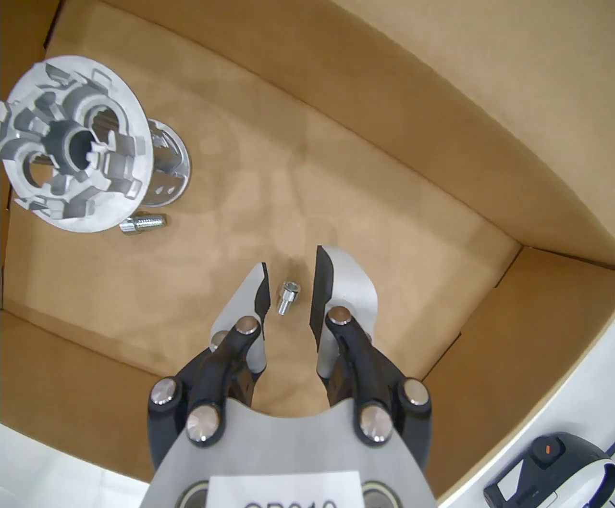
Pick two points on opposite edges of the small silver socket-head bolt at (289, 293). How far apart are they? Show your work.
True span ≈ 2.2 cm
Endpoints: (284, 314), (293, 281)
Apparent span = √((293 − 284)² + (314 − 281)²) = 34 px
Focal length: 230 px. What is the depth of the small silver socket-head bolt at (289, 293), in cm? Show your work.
Depth = focal length × true span / apparent span = 230 × 2.2 / 34 = 14.9 cm
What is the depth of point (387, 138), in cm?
11.3
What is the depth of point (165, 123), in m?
0.124
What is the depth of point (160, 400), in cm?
6.4
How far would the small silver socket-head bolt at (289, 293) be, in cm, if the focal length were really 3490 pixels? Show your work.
Depth = focal length × true span / apparent span = 3490 × 2.2 / 34 = 225.8 cm
